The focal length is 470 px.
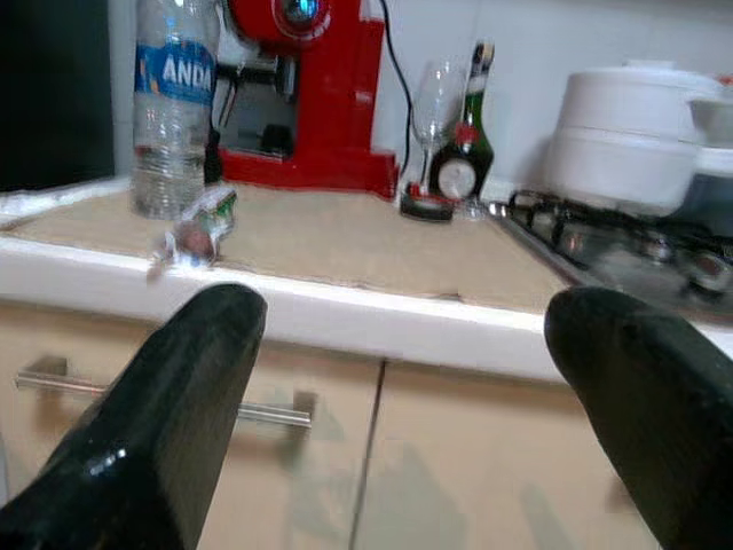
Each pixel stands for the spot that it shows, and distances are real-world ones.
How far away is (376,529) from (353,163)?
43.0 cm

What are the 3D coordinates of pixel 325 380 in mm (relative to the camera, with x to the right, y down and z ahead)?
(-27, 77, 316)

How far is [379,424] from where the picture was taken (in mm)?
326

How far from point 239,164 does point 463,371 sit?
1.458 feet

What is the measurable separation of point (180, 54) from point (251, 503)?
359 millimetres

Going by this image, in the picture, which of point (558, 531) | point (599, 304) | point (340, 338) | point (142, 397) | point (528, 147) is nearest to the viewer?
point (142, 397)

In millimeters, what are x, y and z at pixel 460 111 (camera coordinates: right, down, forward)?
(141, -233, 674)

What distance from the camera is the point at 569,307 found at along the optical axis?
0.094 meters

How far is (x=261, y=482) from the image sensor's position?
345mm

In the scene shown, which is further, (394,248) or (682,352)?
(394,248)

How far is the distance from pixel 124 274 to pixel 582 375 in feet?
0.933

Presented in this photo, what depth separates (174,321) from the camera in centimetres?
7.8

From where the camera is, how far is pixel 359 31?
1.891ft

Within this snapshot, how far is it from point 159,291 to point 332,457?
0.560ft

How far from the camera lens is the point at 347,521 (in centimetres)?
35.5

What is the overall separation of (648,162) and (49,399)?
25.77 inches

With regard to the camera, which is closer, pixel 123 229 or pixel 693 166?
pixel 123 229

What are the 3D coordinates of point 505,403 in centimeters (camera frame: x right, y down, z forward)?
(9.7, 9.3, 31.4)

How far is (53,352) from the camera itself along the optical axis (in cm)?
31.8

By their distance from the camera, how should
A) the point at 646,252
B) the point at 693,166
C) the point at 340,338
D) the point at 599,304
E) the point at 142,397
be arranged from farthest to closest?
1. the point at 693,166
2. the point at 646,252
3. the point at 340,338
4. the point at 599,304
5. the point at 142,397

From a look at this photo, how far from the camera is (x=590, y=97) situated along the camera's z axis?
0.580 metres

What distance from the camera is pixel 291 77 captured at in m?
0.652
